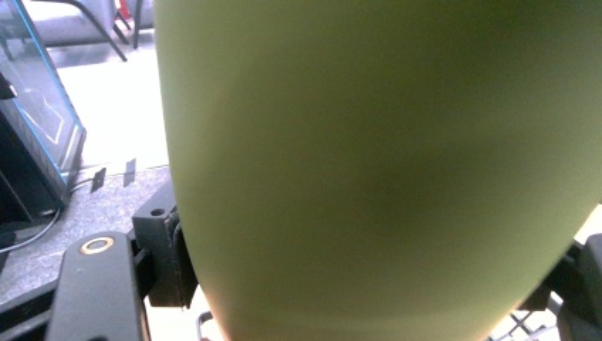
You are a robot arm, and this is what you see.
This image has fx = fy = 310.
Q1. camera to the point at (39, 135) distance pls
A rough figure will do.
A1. about 124cm

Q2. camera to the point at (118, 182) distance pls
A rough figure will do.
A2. about 143cm

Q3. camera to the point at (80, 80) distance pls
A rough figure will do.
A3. about 230cm

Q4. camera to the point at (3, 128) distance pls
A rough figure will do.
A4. about 102cm

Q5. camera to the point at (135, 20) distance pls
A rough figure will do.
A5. about 275cm

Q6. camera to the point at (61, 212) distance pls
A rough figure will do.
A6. about 126cm

